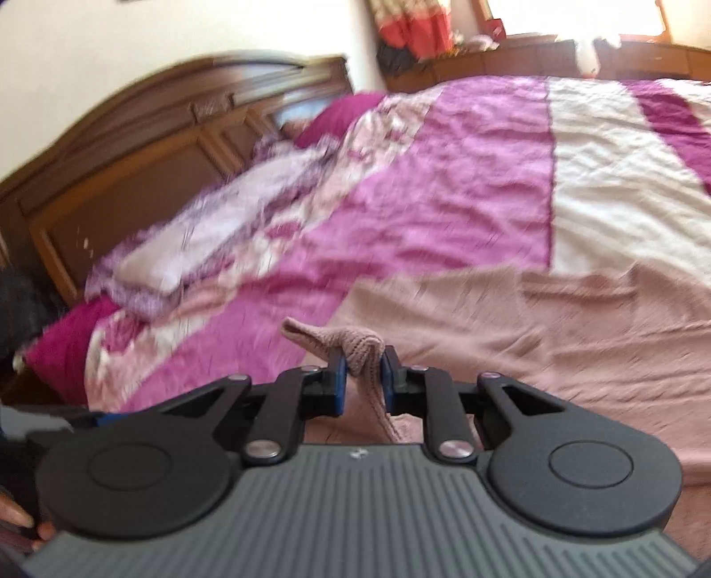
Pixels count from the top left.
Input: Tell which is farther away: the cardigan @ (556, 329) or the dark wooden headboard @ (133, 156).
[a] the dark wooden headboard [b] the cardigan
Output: [a] the dark wooden headboard
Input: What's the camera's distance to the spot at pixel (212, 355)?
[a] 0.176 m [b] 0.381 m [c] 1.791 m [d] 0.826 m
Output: [b] 0.381 m
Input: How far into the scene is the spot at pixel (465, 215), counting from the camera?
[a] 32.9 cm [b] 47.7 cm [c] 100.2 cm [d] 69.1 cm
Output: [b] 47.7 cm
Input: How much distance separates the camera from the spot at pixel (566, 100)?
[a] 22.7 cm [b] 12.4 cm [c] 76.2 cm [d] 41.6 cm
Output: [c] 76.2 cm
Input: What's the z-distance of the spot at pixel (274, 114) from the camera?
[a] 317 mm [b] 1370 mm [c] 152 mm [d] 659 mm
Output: [b] 1370 mm
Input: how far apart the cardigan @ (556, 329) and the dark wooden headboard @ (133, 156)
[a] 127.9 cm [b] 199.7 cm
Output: [a] 127.9 cm
